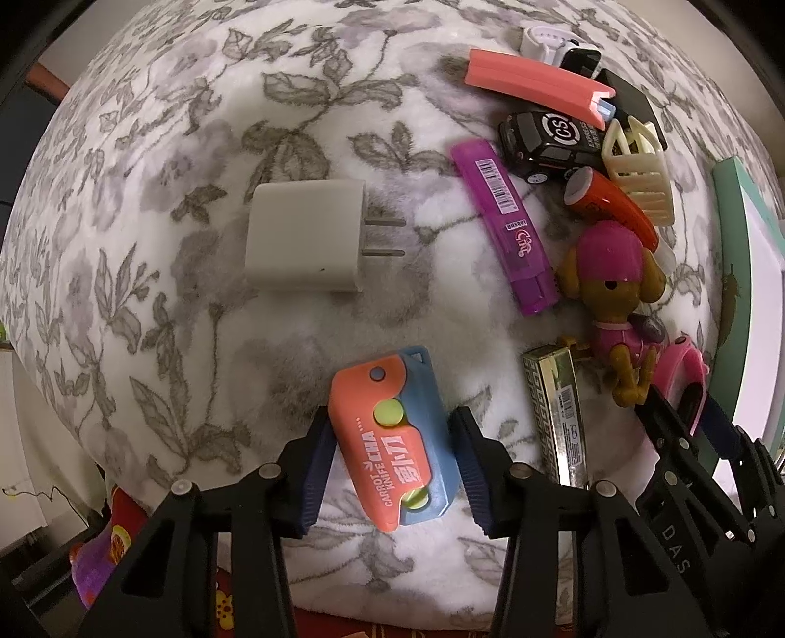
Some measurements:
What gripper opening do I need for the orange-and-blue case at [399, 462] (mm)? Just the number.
38

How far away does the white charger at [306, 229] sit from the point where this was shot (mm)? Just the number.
95

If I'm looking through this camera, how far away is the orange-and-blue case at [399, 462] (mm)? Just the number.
97

